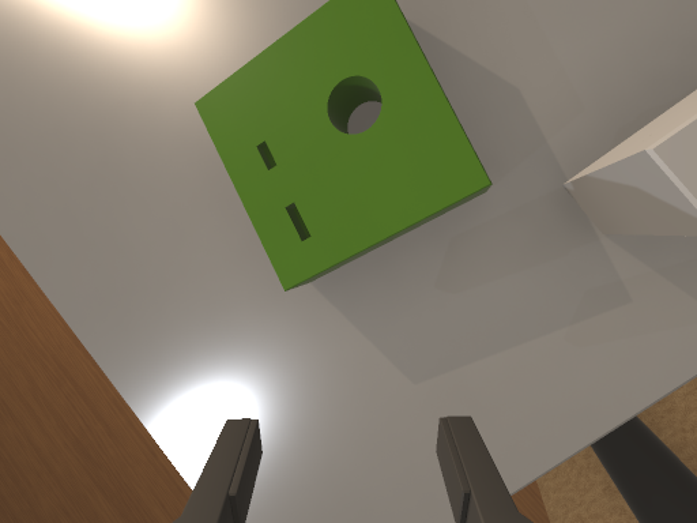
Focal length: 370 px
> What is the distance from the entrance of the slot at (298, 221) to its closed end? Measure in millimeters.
8
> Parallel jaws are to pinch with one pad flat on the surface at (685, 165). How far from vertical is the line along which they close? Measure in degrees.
0
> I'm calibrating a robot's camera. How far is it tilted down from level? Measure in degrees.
73
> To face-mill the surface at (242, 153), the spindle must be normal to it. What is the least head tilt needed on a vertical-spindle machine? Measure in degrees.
0
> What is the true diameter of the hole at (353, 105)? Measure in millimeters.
21
